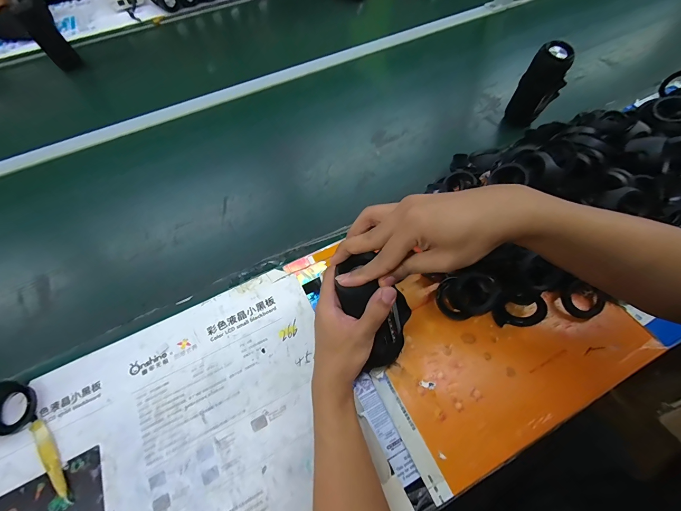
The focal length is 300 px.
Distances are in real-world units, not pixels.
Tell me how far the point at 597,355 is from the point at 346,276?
38.0cm

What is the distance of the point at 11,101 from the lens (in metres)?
1.11

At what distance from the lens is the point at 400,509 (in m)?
0.35

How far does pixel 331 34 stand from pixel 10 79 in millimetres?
1184

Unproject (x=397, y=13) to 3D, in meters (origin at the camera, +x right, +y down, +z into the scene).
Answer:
(0.225, -0.958, 1.200)

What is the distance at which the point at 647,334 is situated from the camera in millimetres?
421

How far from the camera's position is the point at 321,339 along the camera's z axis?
0.34 metres

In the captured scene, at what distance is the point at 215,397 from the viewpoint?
1.360ft

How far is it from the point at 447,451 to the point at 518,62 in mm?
1022

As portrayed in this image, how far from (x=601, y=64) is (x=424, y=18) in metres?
0.64

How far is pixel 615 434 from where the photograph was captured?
1.567 ft

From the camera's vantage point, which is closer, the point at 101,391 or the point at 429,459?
the point at 429,459

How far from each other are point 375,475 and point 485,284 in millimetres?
287

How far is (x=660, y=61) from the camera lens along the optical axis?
84.6 centimetres

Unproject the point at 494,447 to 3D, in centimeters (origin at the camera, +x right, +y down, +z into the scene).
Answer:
(18.8, 23.4, 36.9)

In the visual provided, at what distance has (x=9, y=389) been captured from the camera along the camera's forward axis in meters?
0.41

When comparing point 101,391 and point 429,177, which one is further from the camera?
point 429,177

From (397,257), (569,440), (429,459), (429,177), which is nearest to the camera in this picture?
(397,257)

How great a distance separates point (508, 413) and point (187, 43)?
1.50m

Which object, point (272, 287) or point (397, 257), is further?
point (272, 287)

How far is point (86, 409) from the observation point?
411 millimetres

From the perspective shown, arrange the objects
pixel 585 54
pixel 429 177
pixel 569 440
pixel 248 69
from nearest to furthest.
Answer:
pixel 569 440
pixel 429 177
pixel 585 54
pixel 248 69

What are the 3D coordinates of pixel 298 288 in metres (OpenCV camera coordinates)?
(-0.067, 0.053, 0.486)
